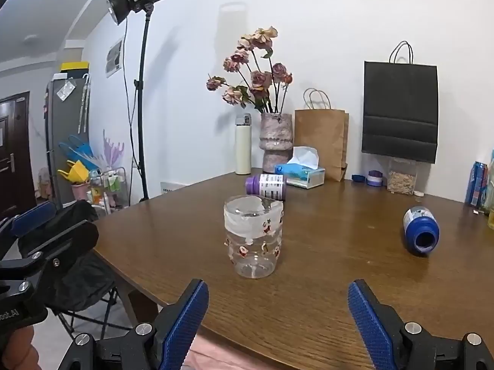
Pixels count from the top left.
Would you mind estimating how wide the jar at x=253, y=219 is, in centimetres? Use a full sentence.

The real-world width of the jar at x=253, y=219 is close to 6.6 cm.

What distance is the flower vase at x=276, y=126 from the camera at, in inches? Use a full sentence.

The z-distance from the camera to the flower vase at x=276, y=126 is 32.3 in.

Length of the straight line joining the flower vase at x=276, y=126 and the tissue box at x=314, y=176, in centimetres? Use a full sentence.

The 3D distance between the flower vase at x=276, y=126 and the tissue box at x=314, y=176 comes to 27.1 cm.

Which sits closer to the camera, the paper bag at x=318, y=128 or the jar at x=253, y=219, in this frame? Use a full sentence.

The paper bag at x=318, y=128 and the jar at x=253, y=219 differ in depth, and the closer of them is the jar.

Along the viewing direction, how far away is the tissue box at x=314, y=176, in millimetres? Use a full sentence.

From where the picture was taken, the tissue box at x=314, y=176 is about 701 mm away.

